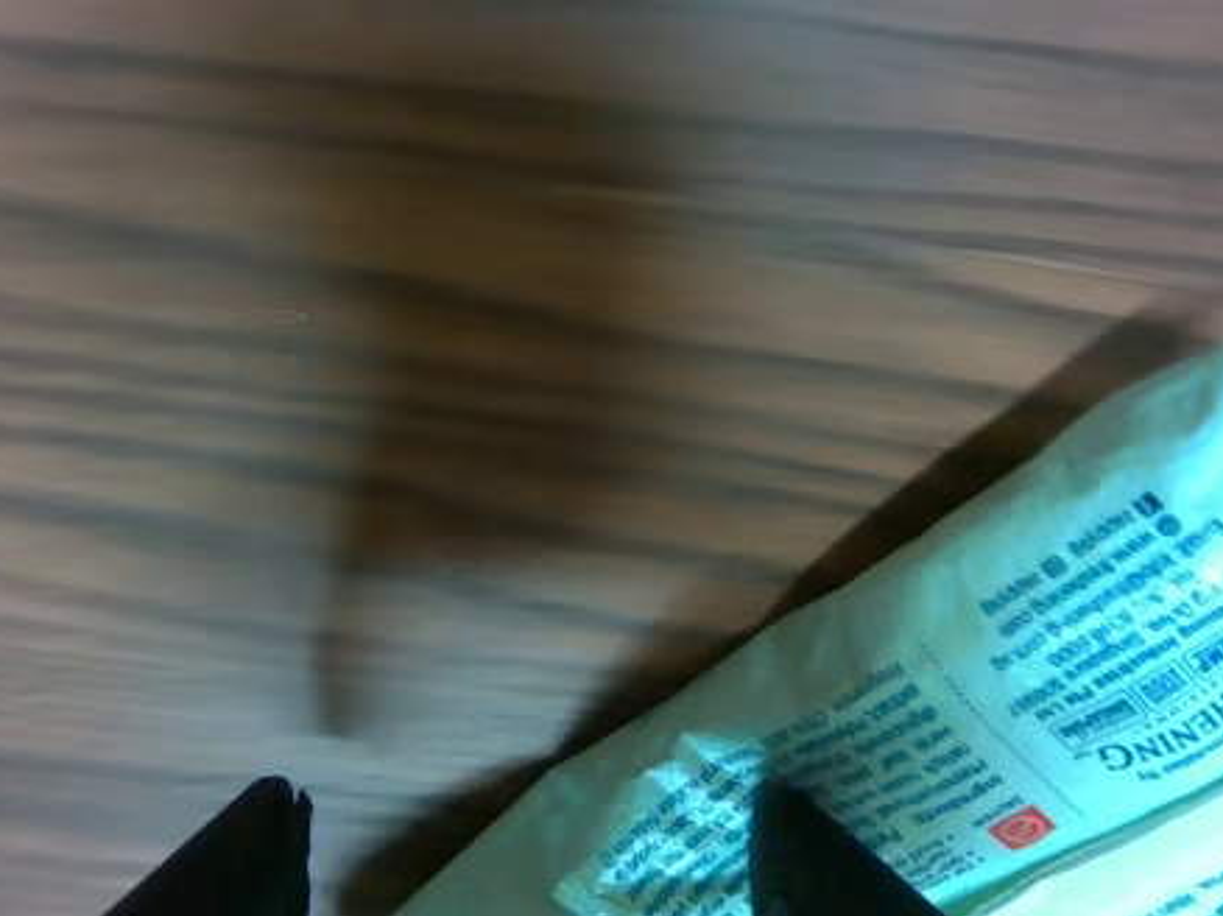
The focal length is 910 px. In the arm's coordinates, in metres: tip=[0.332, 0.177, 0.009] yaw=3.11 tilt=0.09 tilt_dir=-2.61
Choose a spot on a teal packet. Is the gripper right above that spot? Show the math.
Teal packet: at (1168, 612)
Going straight down, the gripper lands at: (545, 741)
Offset right in the picture ≈ 0.060 m
Offset up in the picture ≈ 0.024 m
Picture right, in the arm's axes = (cos(yaw), sin(yaw)) = (cos(3.11), sin(3.11)) = (-1.000, 0.032)
Picture up, in the arm's axes = (-sin(yaw), cos(yaw)) = (-0.032, -1.000)
Move = offset right × picture right + offset up × picture up = 0.060 × (-1.000, 0.032) + 0.024 × (-0.032, -1.000) = (-0.061, -0.022) m
Goal = tip + move = (0.332, 0.177) + (-0.061, -0.022) = (0.271, 0.155) m
Distance to move = √((-0.061)² + (-0.022)²) = 0.065 m
Lined up (within 0.02 m)? 0.065 ≥ 0.02, so no
